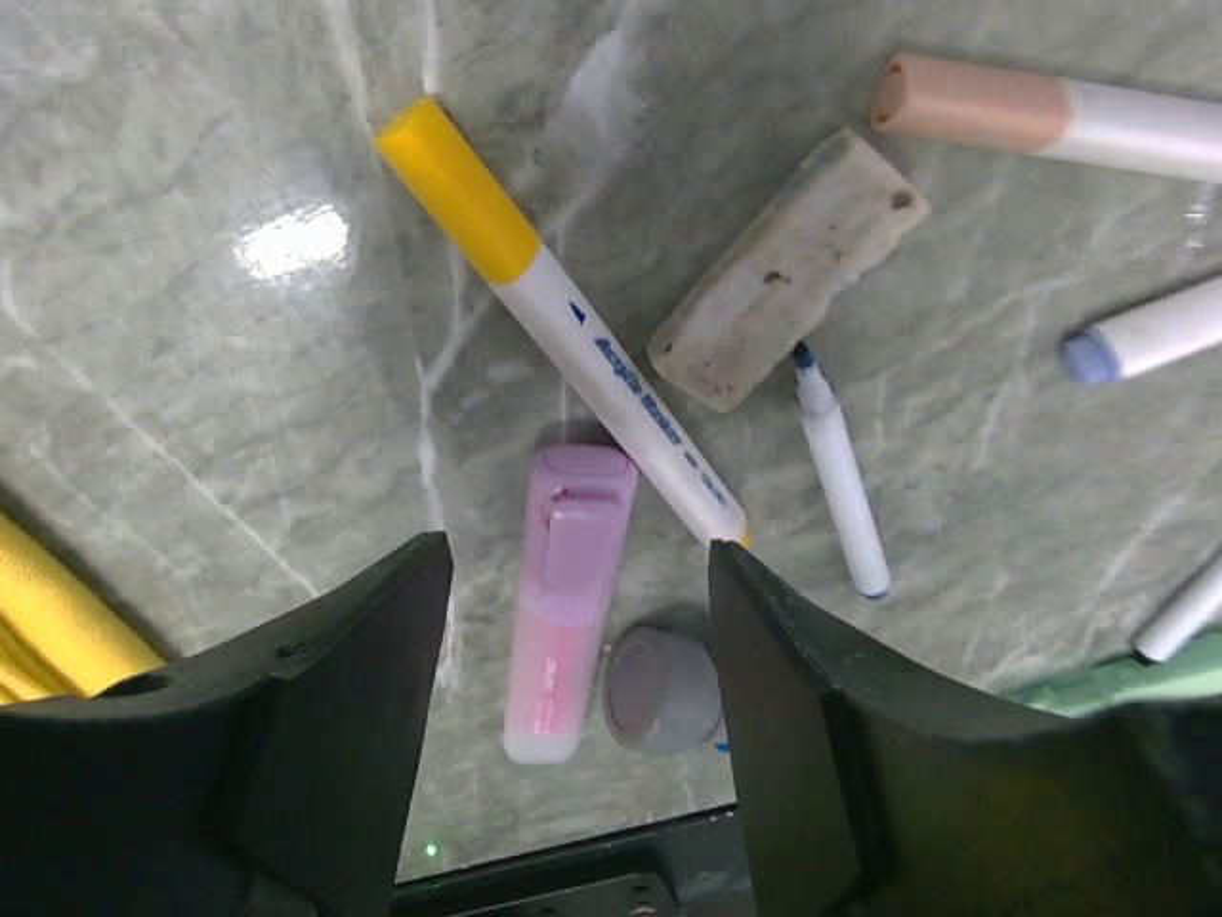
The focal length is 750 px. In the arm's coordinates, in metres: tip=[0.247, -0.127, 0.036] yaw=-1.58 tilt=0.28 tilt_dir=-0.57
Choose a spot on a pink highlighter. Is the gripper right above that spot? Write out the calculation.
Pink highlighter: pixel (583, 486)
Where the gripper would land: (571, 503)
Offset right in the image ~ 0.003 m
Offset up in the image ~ 0.003 m
Image right, in the arm's axes = (cos(yaw), sin(yaw)) = (cos(-1.58), sin(-1.58)) = (-0.009, -1.000)
Image up, in the arm's axes = (-sin(yaw), cos(yaw)) = (1.000, -0.009)
Move = offset right * image right + offset up * image up = 0.003 * (-0.009, -1.000) + 0.003 * (1.000, -0.009) = (0.003, -0.003) m
Target = tip + move = (0.247, -0.127) + (0.003, -0.003) = (0.250, -0.130) m
Distance to move = sqrt(0.003**2 + (-0.003)**2) = 0.004 m
Lined up (within 0.02 m)? 0.004 < 0.02, so yes
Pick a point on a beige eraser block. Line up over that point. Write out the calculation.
Beige eraser block: pixel (837, 218)
Where the gripper would land: (571, 503)
Offset right in the image ~ 0.048 m
Offset up in the image ~ 0.059 m
Image right, in the arm's axes = (cos(yaw), sin(yaw)) = (cos(-1.58), sin(-1.58)) = (-0.009, -1.000)
Image up, in the arm's axes = (-sin(yaw), cos(yaw)) = (1.000, -0.009)
Move = offset right * image right + offset up * image up = 0.048 * (-0.009, -1.000) + 0.059 * (1.000, -0.009) = (0.059, -0.049) m
Target = tip + move = (0.247, -0.127) + (0.059, -0.049) = (0.306, -0.176) m
Distance to move = sqrt(0.059**2 + (-0.049)**2) = 0.077 m
Lined up before the move (within 0.02 m)? 0.077 >= 0.02, so no
